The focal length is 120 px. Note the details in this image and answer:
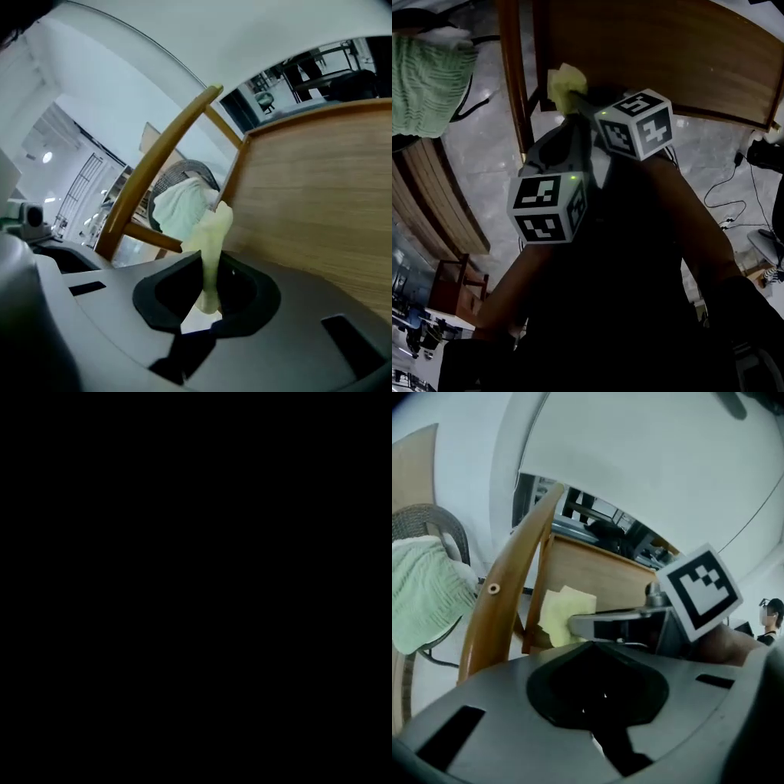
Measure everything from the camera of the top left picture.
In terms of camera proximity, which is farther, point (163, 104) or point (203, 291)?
point (163, 104)

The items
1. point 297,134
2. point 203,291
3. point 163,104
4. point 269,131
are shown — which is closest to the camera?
point 203,291

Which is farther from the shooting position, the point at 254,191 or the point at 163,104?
the point at 163,104

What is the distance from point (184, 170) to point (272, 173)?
69.4cm

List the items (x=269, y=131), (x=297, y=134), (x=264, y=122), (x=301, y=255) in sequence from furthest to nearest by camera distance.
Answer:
(x=264, y=122) > (x=269, y=131) > (x=297, y=134) > (x=301, y=255)

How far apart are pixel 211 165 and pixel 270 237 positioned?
691 mm

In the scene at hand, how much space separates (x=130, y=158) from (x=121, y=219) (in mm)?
2150

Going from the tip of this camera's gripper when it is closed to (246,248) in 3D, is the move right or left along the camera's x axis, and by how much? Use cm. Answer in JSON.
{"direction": "right", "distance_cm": 5.1}

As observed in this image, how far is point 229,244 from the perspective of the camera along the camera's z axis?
0.139 meters

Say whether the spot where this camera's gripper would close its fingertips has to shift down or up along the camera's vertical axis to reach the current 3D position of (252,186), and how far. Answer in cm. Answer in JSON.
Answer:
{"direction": "up", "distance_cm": 6.5}

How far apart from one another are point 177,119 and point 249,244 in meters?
0.196

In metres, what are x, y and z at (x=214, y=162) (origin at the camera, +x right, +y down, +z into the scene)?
(0.110, -0.209, 0.699)

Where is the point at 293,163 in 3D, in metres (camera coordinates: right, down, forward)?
(0.126, -0.043, 0.117)

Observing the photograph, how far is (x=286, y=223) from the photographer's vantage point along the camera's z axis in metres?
0.096

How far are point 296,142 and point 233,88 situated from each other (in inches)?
20.05

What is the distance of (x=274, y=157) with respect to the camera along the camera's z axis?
148 millimetres

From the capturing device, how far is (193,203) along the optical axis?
0.529 metres

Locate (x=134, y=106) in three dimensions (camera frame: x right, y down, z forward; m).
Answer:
(-0.401, -0.554, 0.586)

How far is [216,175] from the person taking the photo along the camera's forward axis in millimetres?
838

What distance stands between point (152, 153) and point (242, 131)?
2.283 feet

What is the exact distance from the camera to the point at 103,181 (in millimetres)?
5136

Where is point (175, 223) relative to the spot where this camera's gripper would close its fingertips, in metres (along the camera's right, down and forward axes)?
(-0.110, 0.087, 0.480)

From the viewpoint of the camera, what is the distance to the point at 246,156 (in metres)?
0.201

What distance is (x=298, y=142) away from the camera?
0.122 meters

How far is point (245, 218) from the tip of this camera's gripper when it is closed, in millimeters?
71

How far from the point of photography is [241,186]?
0.175 metres
